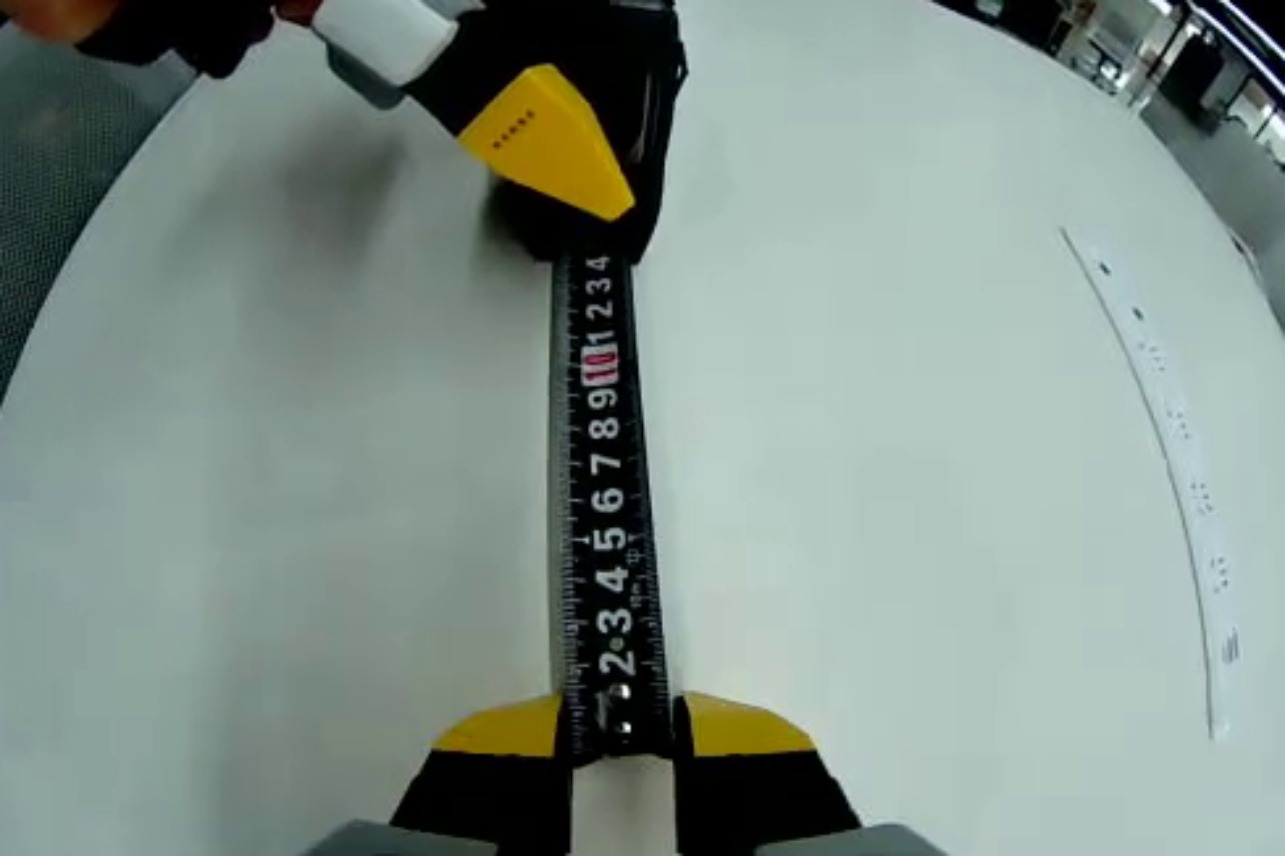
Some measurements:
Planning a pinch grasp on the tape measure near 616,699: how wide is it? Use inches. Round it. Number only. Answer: 1
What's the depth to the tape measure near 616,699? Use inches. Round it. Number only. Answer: 4
